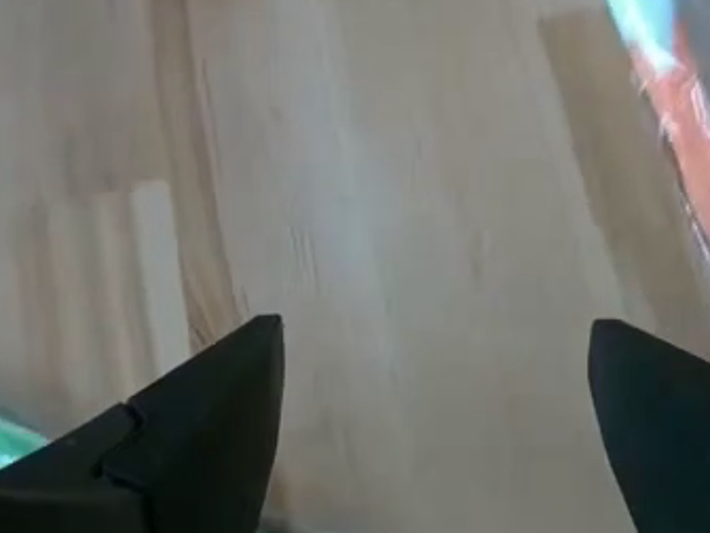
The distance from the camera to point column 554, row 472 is 142 mm.
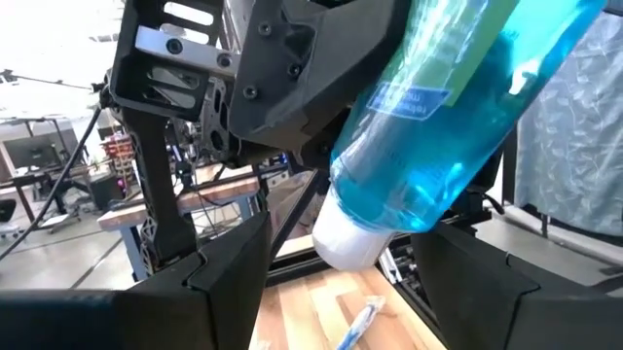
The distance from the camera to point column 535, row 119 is 2058 mm.
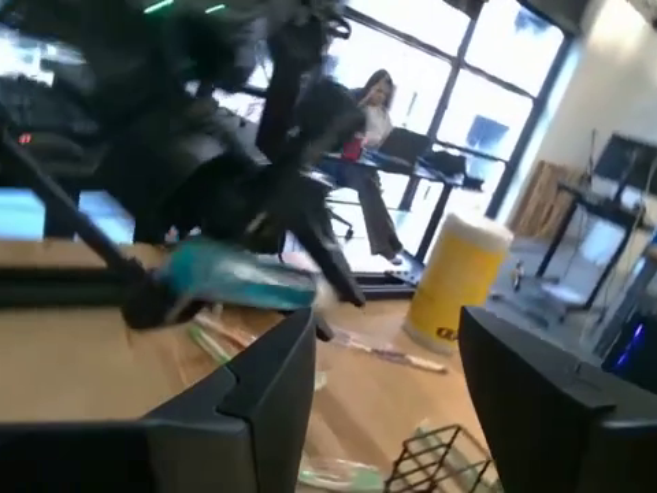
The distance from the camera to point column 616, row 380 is 64 mm.
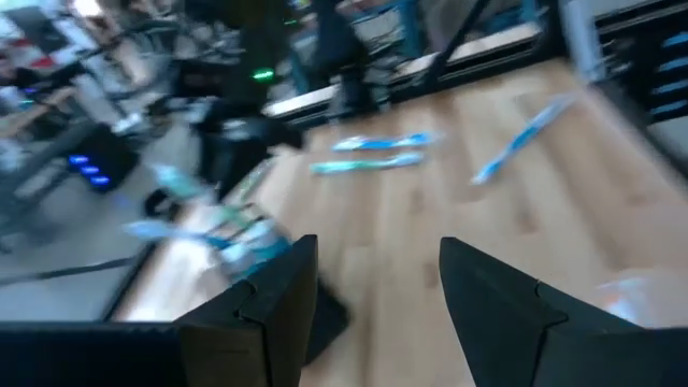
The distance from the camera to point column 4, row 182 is 2931 mm.
